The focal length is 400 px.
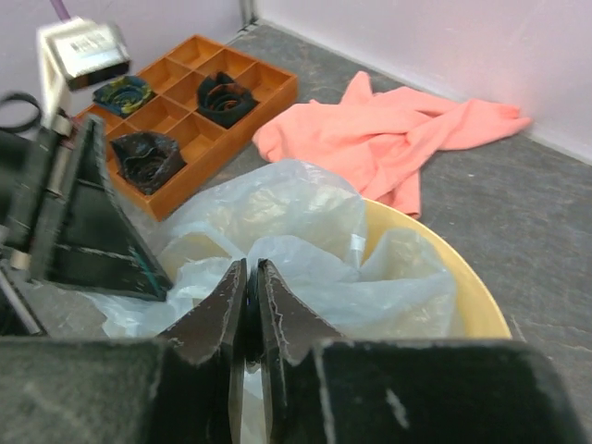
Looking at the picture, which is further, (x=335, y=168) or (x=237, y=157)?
(x=237, y=157)

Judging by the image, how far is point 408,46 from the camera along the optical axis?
0.724m

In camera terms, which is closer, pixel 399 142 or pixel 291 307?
pixel 291 307

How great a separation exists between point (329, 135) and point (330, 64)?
0.253 metres

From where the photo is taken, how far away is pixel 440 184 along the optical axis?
23.97 inches

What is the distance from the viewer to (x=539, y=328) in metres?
0.485

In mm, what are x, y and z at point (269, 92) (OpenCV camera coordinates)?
(-50, -238, 736)

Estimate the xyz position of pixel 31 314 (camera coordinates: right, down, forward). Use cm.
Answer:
(-35.7, 12.5, 50.4)

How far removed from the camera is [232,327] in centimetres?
8.4

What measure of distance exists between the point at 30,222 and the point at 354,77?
0.670 metres

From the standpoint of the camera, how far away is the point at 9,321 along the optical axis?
48.1cm

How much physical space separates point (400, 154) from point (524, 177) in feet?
0.591

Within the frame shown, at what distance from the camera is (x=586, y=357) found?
1.531 feet

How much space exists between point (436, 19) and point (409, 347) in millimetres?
744

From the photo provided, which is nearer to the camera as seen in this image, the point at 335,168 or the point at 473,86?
the point at 335,168

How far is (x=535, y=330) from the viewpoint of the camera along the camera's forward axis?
19.05 inches

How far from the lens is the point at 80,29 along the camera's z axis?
220 mm

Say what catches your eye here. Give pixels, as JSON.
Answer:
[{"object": "bag", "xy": [282, 208]}]
